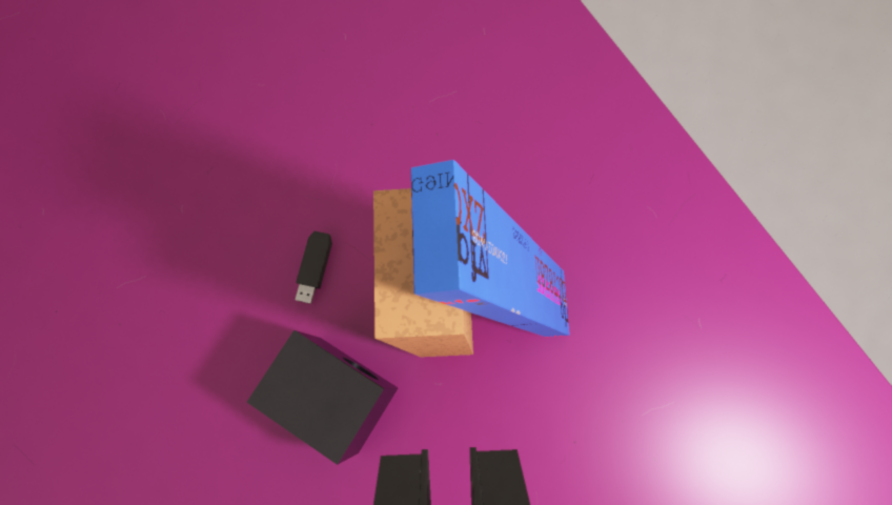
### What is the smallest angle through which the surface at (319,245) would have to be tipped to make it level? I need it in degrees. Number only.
0

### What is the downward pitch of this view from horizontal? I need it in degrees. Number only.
76

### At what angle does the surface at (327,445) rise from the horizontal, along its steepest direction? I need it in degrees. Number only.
0

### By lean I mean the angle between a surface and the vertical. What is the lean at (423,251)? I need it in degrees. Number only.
73

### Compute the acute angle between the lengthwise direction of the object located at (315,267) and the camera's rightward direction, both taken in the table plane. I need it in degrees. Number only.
78

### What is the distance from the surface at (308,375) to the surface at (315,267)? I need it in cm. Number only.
9

